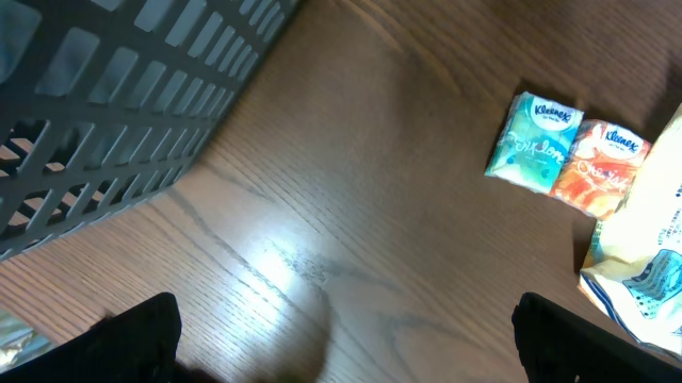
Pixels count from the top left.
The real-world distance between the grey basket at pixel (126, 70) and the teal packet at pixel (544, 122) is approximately 29.1 cm.
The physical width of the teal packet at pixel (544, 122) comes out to 5.4 cm.
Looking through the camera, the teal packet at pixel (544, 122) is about 28.1 cm away.
